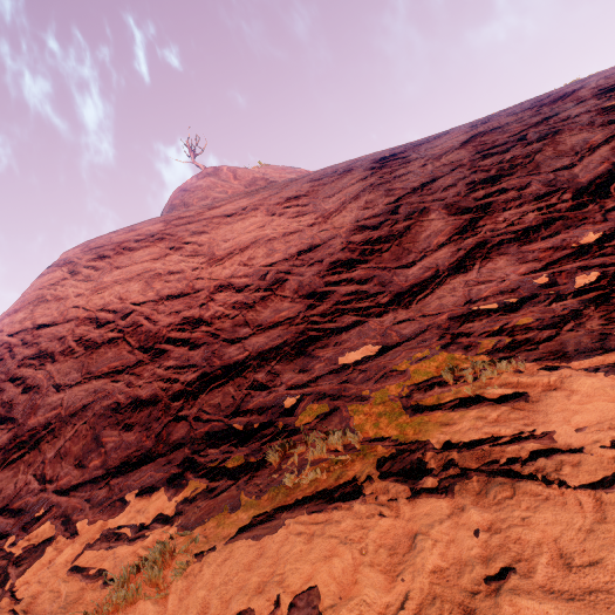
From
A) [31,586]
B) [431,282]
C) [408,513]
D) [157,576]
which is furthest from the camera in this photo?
[431,282]

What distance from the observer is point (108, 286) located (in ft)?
29.9

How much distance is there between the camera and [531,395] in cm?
262

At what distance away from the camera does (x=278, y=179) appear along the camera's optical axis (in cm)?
2621

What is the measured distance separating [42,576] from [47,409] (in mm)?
3323

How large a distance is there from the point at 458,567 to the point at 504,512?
1.10 feet

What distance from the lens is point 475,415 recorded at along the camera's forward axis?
266 cm

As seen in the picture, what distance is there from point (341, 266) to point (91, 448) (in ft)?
15.6

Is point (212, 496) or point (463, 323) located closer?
point (212, 496)

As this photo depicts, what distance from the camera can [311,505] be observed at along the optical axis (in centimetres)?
248

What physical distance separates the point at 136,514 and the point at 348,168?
10.5 metres

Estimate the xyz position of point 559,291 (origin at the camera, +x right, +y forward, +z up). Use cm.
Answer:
(247, 385, 17)

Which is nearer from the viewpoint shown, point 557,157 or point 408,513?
point 408,513

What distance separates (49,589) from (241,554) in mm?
1755

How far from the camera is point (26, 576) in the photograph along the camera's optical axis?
309 cm

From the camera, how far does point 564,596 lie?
1.39 meters

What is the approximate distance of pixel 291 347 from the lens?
17.3 ft

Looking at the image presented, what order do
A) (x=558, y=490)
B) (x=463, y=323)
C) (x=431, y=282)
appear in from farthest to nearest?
1. (x=431, y=282)
2. (x=463, y=323)
3. (x=558, y=490)

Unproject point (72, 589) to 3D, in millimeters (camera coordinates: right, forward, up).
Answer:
(-1698, 2696, -2022)

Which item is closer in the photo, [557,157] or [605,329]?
[605,329]

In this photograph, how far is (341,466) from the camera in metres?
2.78

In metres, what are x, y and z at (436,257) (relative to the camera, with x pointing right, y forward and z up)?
(1.97, 5.88, 0.79)

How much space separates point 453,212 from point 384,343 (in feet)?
11.6
